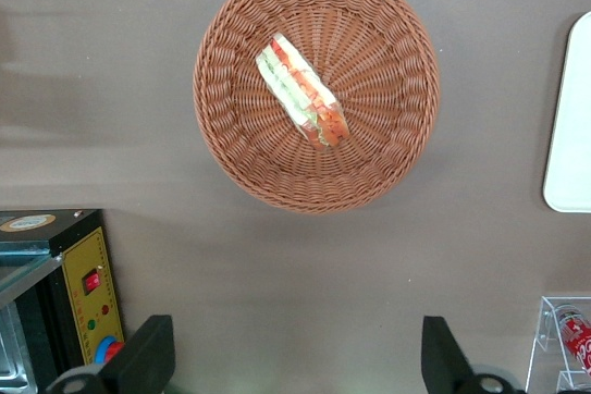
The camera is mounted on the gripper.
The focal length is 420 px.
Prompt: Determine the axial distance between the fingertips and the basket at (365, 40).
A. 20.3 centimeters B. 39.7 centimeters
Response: B.

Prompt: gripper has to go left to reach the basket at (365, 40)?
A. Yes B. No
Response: B.

